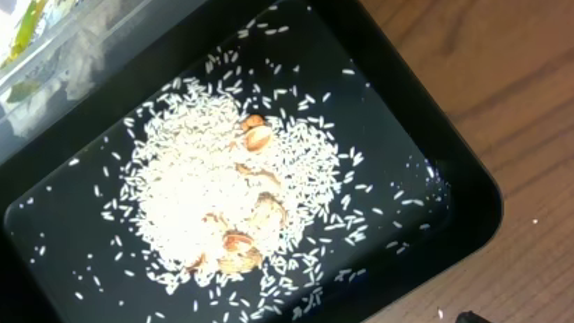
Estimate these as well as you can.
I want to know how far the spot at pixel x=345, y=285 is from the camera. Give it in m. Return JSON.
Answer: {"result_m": 0.27}
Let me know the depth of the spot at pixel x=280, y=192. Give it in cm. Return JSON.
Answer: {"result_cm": 28}
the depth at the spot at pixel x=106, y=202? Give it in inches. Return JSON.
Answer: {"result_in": 11}
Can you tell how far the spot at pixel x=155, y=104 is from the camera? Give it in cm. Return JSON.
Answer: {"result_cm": 28}
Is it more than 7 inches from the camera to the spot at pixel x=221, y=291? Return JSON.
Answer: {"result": true}
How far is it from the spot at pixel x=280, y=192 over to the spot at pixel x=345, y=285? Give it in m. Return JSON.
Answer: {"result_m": 0.07}
